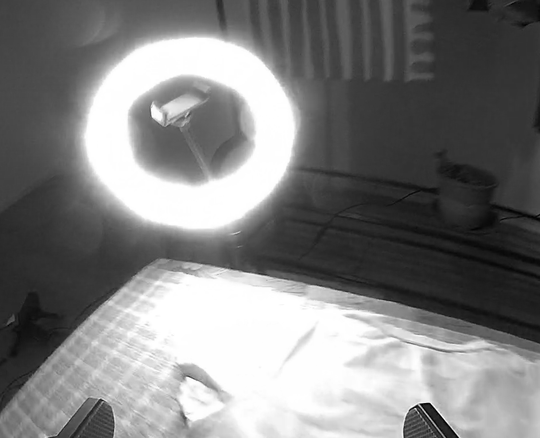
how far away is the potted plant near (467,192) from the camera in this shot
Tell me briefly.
Roughly 69.3 centimetres.
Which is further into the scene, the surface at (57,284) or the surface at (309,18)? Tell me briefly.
The surface at (57,284) lies farther out.
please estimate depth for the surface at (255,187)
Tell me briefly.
Looks like 49.9 centimetres.
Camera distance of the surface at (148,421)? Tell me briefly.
Maybe 30.1 centimetres.
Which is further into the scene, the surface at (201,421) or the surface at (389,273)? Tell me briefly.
I'd go with the surface at (389,273).
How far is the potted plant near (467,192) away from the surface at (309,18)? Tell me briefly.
Close to 50.8 centimetres.
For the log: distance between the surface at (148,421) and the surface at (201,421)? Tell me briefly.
roughly 6.0 centimetres
